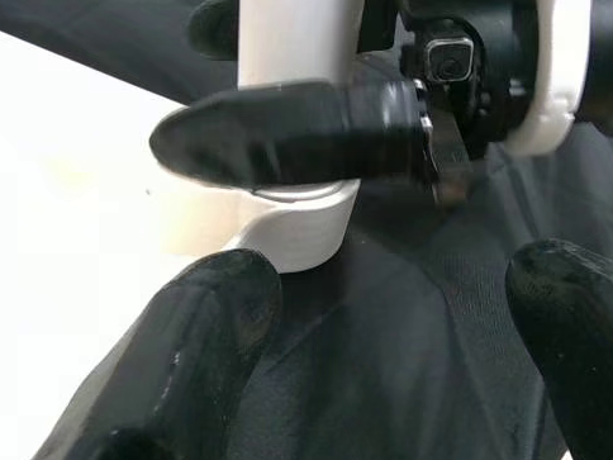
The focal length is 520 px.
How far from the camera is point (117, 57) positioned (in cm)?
30.1

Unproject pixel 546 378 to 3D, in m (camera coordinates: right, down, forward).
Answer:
(0.039, 0.024, 0.080)

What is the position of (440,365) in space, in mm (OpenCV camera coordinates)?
(49, 50, 187)

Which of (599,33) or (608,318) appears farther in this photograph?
(599,33)

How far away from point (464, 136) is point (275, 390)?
0.327 ft

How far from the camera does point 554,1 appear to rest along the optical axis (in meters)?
0.12

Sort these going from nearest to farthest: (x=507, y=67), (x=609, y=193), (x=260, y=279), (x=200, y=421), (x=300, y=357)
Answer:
1. (x=200, y=421)
2. (x=260, y=279)
3. (x=507, y=67)
4. (x=300, y=357)
5. (x=609, y=193)

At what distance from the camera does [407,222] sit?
242mm

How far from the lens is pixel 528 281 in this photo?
0.281ft

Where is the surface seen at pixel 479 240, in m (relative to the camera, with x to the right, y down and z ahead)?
(0.082, 0.005, 0.241)

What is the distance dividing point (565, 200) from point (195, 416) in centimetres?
27.0

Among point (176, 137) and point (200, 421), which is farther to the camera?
point (176, 137)

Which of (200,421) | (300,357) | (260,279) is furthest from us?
(300,357)

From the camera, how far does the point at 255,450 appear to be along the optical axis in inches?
6.14

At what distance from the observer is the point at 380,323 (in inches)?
7.76

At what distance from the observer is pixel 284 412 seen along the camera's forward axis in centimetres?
16.6

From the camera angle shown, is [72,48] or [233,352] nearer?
[233,352]

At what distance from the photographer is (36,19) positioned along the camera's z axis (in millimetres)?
320

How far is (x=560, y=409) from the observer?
7.5cm

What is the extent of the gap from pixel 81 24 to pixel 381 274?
24.4 cm

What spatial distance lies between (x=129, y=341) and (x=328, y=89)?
0.264 feet
